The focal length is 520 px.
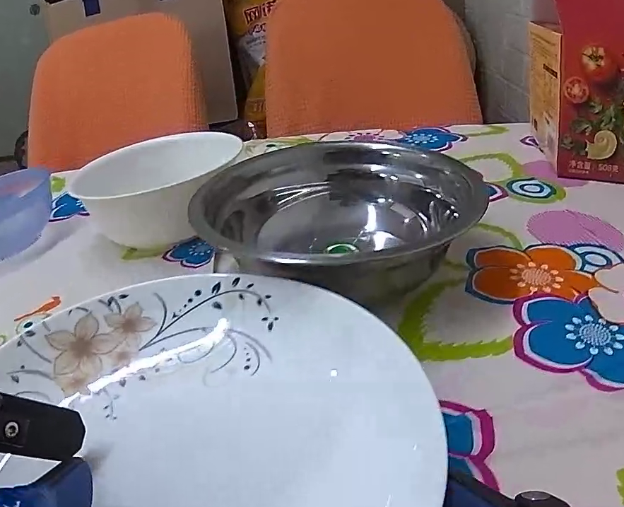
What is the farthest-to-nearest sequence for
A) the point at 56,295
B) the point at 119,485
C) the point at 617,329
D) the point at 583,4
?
the point at 583,4 → the point at 56,295 → the point at 617,329 → the point at 119,485

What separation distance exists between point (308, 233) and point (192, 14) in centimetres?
99.3

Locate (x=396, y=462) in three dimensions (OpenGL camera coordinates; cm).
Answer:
(2.3, -5.4, -13.0)

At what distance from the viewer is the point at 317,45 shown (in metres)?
0.869

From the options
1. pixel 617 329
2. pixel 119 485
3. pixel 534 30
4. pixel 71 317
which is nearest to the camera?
pixel 119 485

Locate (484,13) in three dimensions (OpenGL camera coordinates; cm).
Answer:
(40.8, 57.3, -110.6)

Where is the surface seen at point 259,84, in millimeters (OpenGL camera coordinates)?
(-115, 397, -1190)

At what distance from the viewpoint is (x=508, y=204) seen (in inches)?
13.08

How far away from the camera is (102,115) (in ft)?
2.856

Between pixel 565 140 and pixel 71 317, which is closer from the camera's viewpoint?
pixel 71 317

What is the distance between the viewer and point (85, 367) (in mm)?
181

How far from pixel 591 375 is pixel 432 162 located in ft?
0.448

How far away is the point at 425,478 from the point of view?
0.116m

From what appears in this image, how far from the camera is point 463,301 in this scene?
24.1 cm

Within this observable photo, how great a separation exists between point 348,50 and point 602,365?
2.578ft

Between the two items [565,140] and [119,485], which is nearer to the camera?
[119,485]

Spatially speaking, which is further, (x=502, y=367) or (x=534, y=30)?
(x=534, y=30)

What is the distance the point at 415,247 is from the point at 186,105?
28.64 inches

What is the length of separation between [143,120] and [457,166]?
0.720 m

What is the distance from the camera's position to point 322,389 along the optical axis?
16.3 centimetres

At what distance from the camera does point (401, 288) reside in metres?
0.233

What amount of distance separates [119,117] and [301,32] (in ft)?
1.142

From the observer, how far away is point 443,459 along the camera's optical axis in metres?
0.113
